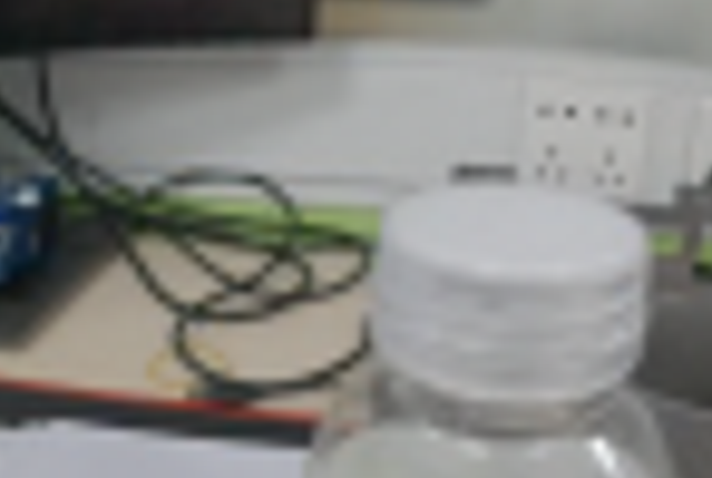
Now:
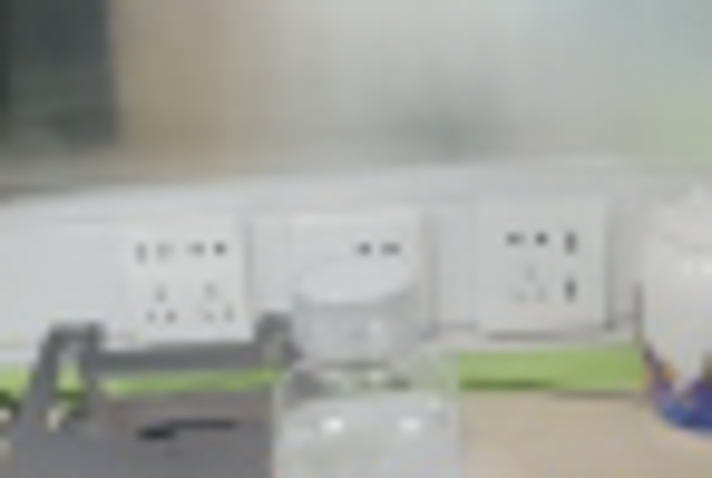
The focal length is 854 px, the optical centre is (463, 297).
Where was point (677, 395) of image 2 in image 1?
out of view
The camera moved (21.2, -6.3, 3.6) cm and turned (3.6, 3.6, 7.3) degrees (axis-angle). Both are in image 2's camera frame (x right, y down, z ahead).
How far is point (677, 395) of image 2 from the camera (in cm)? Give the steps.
Match in image 1: out of view, so can't triangulate
Estimated depth ≈ 47.5 cm
